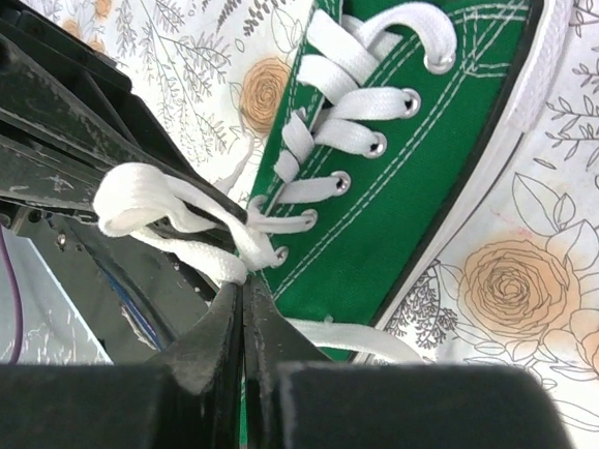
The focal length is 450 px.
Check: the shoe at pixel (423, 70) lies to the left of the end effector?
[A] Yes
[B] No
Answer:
B
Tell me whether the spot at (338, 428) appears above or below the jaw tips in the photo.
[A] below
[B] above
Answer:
A
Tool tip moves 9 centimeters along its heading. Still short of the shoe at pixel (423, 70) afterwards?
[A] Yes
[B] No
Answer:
B
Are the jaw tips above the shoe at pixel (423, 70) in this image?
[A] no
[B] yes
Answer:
A
